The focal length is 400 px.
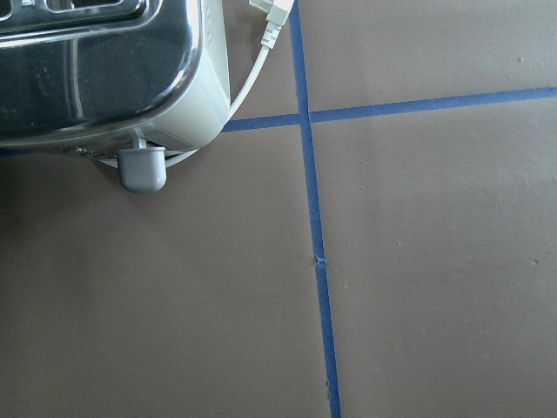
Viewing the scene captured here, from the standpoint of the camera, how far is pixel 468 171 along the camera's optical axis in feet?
1.245

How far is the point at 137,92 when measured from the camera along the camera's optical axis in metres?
0.188

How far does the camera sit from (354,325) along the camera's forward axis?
15.10 inches

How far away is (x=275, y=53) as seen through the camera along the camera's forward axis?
368 mm

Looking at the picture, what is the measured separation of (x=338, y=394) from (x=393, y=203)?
19.0cm

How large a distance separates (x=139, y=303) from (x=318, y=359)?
0.578 feet

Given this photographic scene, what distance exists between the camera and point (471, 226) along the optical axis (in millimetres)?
382

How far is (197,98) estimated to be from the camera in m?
0.225

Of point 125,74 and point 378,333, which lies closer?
point 125,74

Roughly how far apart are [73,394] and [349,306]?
272mm

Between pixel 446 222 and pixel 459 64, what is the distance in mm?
146

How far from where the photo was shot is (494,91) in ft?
1.235

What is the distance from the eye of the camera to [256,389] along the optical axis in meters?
0.384

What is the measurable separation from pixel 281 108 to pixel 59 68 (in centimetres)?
21.5

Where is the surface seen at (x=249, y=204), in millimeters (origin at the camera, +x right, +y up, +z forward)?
(-27, 7, 375)

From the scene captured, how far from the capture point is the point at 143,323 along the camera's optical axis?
14.85 inches

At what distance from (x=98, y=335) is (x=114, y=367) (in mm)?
34

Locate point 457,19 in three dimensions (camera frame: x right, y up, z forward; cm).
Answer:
(16.4, 17.7, 37.1)

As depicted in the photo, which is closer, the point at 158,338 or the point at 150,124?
the point at 150,124

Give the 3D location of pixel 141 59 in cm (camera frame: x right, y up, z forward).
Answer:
(-6.3, 7.0, 18.6)

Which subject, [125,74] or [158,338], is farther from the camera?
[158,338]
